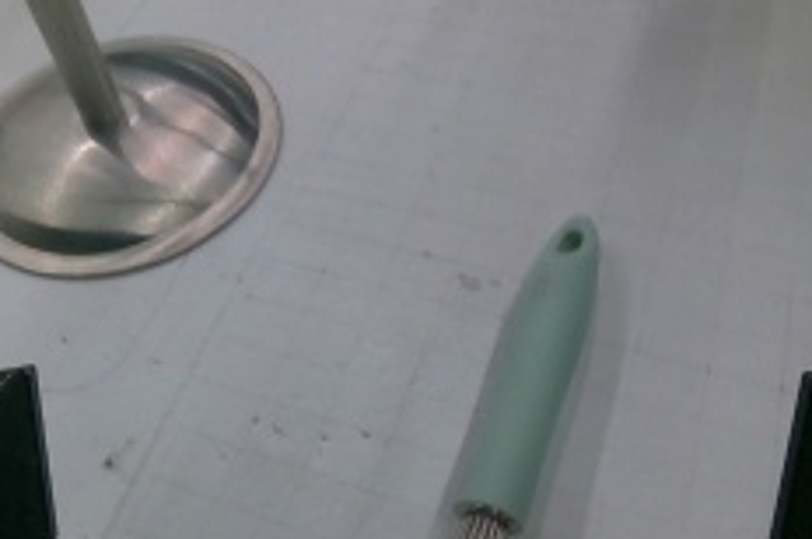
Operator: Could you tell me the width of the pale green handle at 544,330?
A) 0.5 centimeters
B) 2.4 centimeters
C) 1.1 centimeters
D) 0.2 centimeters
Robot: B)
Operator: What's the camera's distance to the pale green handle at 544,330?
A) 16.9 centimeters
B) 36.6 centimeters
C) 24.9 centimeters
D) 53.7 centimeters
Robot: C)
